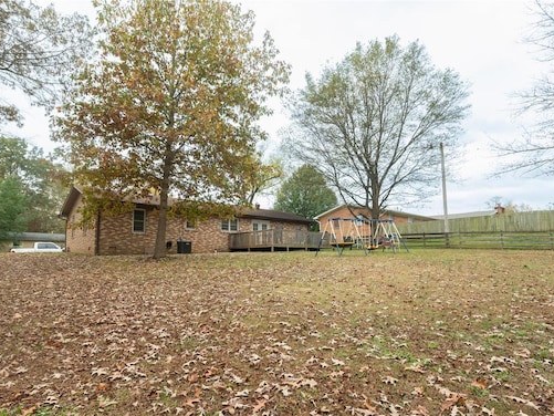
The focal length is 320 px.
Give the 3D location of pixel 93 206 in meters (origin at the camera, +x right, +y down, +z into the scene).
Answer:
(-7.52, -0.07, 13.39)

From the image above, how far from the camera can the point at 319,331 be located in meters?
5.39

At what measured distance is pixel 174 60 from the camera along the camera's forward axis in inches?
519

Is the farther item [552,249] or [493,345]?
[552,249]

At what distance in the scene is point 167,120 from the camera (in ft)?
41.9

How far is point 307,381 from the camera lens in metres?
3.96

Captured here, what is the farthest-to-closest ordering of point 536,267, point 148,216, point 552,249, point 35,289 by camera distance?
point 148,216, point 552,249, point 536,267, point 35,289

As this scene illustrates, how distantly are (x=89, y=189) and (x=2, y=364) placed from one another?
31.9 ft

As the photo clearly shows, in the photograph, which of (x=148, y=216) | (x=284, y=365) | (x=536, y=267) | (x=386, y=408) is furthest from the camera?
(x=148, y=216)

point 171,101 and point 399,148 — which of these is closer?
point 171,101

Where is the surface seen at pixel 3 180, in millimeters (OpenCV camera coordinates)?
(-28030, -2795, 33692)

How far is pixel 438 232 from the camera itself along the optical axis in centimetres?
2268

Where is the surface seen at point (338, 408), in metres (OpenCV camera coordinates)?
(0.67, 2.17, 3.47)

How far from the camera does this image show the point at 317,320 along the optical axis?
5.91 metres

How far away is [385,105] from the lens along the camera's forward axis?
69.1 feet

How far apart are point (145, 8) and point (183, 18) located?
141 cm

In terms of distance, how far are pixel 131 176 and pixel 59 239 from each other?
36.5 metres

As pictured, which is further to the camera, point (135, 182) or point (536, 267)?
point (135, 182)

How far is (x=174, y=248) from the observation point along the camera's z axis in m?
21.3

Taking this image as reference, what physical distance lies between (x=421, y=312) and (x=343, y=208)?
29.0 meters

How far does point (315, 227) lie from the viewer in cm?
3446

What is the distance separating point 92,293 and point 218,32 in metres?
11.0

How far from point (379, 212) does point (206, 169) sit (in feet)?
50.5
